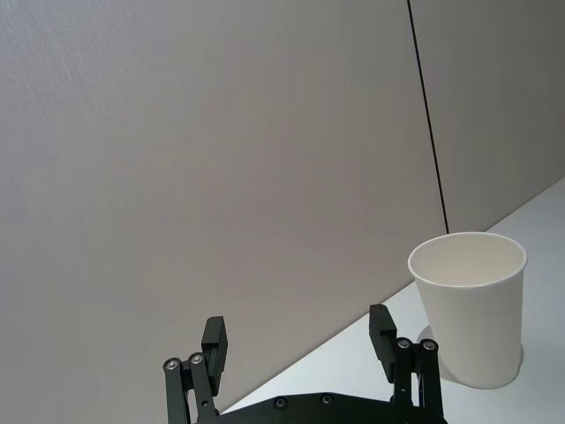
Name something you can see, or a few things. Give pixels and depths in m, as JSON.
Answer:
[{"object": "pen holder", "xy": [472, 309], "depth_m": 0.262}]

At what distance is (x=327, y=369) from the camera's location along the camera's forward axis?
37.4cm

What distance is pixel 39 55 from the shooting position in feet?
0.829

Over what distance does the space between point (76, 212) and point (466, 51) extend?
0.503 metres

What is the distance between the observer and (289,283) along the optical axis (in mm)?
379

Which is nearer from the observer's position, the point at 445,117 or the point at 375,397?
the point at 375,397

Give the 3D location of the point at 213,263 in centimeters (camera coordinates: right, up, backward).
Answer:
(-6.8, -5.5, -33.4)

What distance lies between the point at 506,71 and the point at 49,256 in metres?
0.614

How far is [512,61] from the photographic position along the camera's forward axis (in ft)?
1.683

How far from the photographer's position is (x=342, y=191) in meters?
0.399

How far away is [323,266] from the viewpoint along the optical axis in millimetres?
398

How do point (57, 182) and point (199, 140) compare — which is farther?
point (199, 140)

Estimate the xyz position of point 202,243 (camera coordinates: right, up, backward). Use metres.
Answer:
(-0.076, -0.034, -0.327)

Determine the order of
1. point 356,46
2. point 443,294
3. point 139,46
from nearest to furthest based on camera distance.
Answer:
point 443,294 < point 139,46 < point 356,46

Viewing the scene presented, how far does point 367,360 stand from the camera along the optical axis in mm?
370

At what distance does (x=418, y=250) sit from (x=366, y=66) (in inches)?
8.43

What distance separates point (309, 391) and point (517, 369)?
0.624ft

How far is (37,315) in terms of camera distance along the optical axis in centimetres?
27.0
